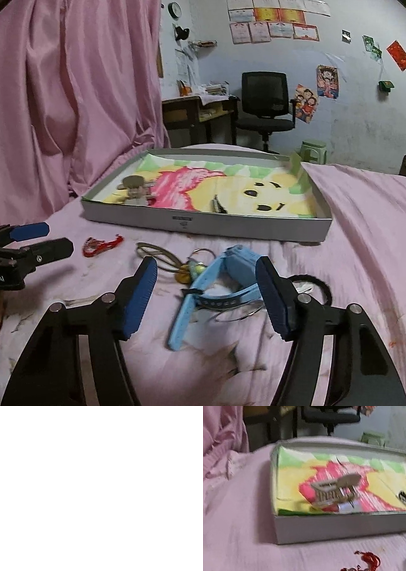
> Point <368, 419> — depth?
77.3 in.
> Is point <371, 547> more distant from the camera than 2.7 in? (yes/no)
Yes.
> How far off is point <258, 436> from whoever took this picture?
72.7 in.
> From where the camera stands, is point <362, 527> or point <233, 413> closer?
Point <362, 527>.
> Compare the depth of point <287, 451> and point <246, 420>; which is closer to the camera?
Point <287, 451>.
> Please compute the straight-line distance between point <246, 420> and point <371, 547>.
37.6 in.
